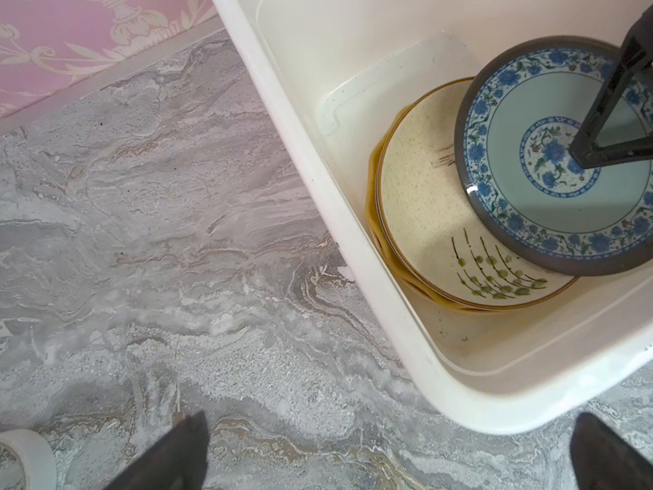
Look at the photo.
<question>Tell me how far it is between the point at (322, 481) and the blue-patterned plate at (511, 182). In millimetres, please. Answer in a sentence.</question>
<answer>The distance from the point at (322, 481) to the blue-patterned plate at (511, 182) is 272 mm.</answer>
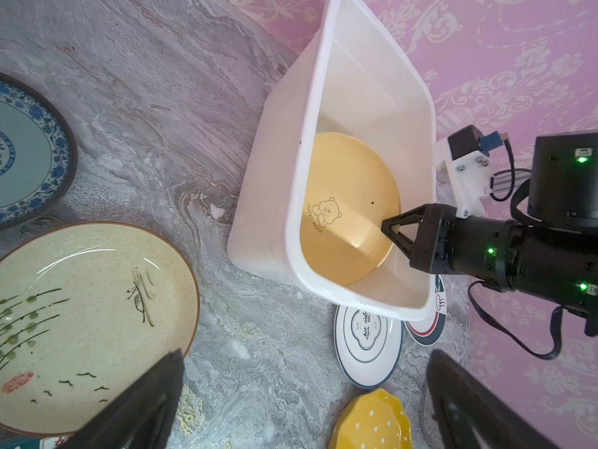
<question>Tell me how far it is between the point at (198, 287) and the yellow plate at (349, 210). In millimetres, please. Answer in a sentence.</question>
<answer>The distance from the point at (198, 287) to the yellow plate at (349, 210) is 217 mm.</answer>
